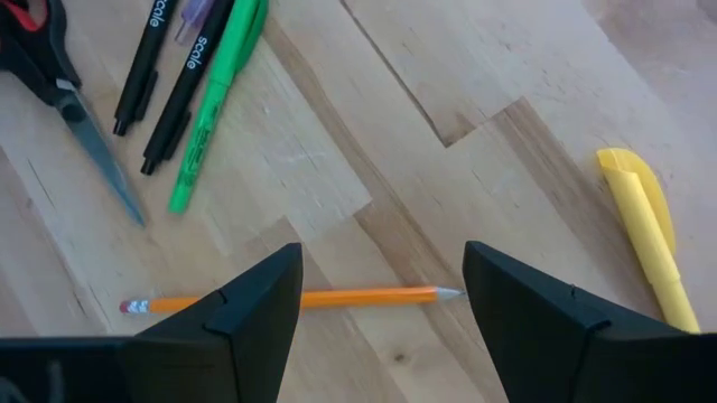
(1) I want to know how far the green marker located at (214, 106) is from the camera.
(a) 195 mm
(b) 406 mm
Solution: (a) 195 mm
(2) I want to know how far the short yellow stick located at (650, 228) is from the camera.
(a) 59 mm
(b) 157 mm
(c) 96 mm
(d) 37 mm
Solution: (b) 157 mm
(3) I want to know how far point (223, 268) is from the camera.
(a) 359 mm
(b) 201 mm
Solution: (b) 201 mm
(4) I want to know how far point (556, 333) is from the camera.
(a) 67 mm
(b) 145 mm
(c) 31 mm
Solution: (a) 67 mm
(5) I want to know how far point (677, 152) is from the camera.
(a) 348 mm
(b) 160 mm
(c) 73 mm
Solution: (b) 160 mm
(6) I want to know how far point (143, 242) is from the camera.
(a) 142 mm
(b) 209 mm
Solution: (b) 209 mm
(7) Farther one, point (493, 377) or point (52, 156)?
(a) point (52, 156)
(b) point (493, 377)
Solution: (a) point (52, 156)
